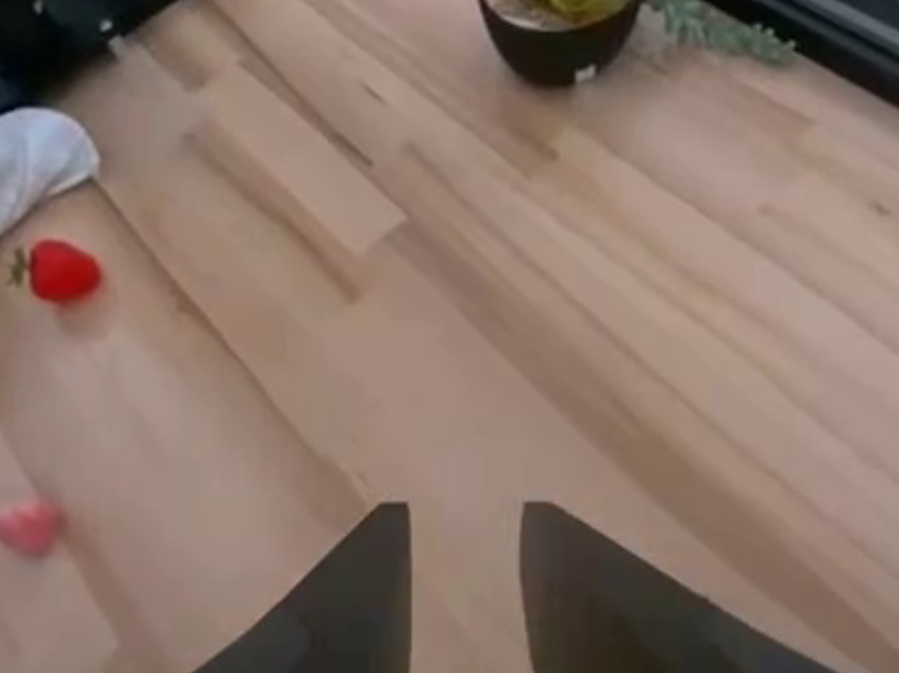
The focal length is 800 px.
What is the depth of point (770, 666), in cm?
6.3
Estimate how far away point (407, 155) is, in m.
0.514
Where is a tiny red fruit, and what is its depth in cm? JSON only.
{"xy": [67, 272], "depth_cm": 49.6}
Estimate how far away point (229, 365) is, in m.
0.467
